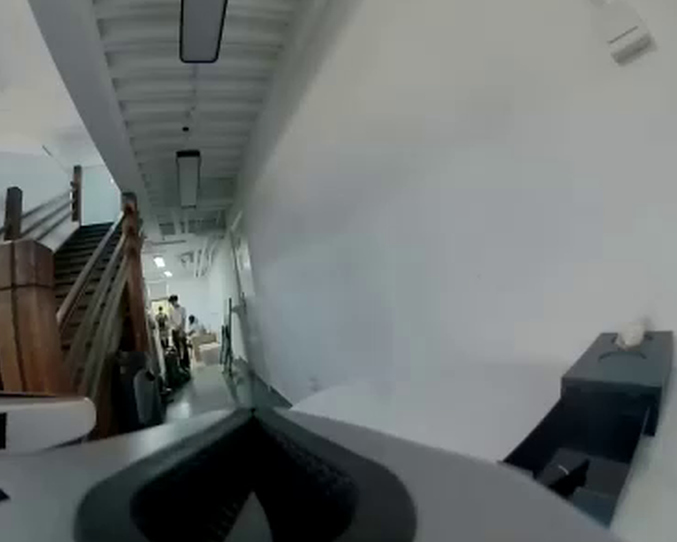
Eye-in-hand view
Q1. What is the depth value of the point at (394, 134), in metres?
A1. 0.940 m

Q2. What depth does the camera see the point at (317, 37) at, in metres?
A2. 1.204 m

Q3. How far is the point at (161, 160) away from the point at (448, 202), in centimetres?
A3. 273.1 cm

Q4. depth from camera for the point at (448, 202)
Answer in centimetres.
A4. 81.5 cm

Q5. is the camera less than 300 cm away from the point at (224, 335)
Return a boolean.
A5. false

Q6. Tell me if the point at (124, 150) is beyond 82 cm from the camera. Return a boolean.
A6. true

